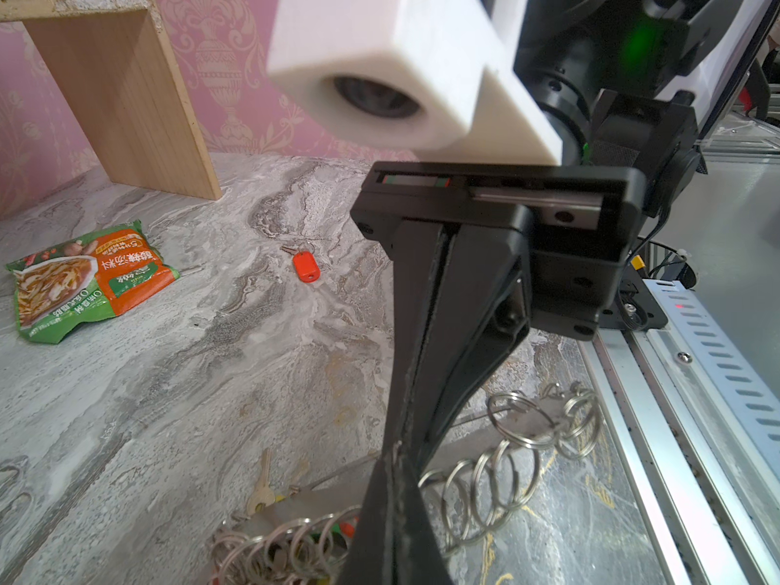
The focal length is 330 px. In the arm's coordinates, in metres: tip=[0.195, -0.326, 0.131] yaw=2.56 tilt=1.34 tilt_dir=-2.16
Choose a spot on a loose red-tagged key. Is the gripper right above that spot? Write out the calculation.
Loose red-tagged key: pixel (304, 266)
Spot straight below the gripper: (393, 582)
Gap right in the image ≈ -0.092 m
Gap up in the image ≈ 0.249 m
Image right, in the arm's axes = (cos(yaw), sin(yaw)) = (cos(2.56), sin(2.56)) = (-0.836, 0.549)
Image up, in the arm's axes = (-sin(yaw), cos(yaw)) = (-0.549, -0.836)
Move = gap right × image right + gap up × image up = -0.092 × (-0.836, 0.549) + 0.249 × (-0.549, -0.836) = (-0.060, -0.259) m
Target = tip + move = (0.195, -0.326) + (-0.060, -0.259) = (0.135, -0.585) m
Length of the move = √((-0.060)² + (-0.259)²) = 0.266 m
Lined up (within 0.02 m)? 0.266 ≥ 0.02, so no
